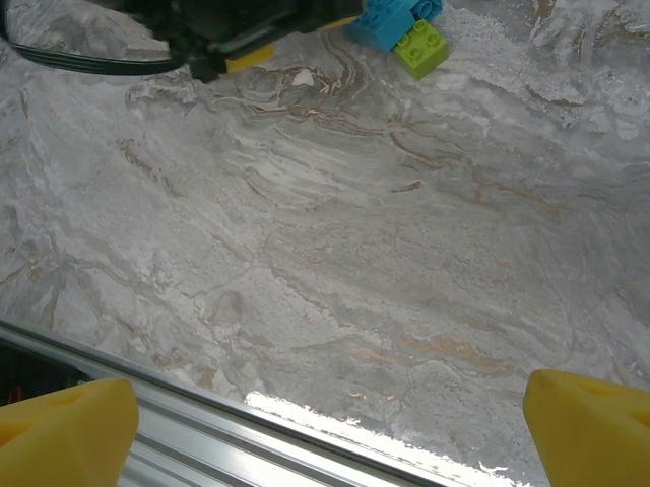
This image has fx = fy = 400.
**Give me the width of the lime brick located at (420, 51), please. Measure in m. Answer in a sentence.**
I'd estimate 0.034 metres.

